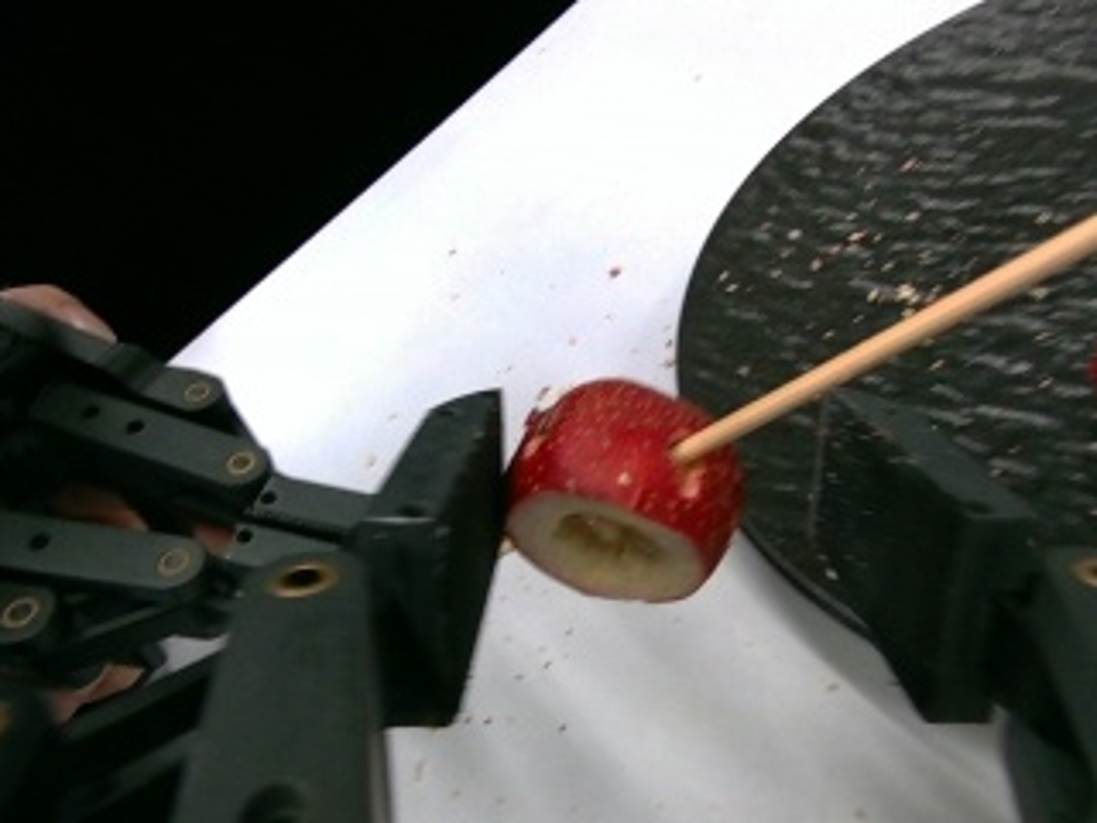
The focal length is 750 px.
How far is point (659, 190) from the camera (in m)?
0.29
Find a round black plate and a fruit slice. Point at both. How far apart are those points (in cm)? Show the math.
Round black plate: at (1057, 97), depth: about 18.9 cm
Fruit slice: at (618, 516), depth: about 9.7 cm
Gap across the image: about 14.7 cm
Depth gap = 18.9 - 9.7 = 9.2 cm
Distance = sqrt(gap across the image^2 + depth gap^2) = sqrt(14.7^2 + 9.2^2) = 17.3 cm
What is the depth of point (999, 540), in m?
0.07
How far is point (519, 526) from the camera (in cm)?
9.0
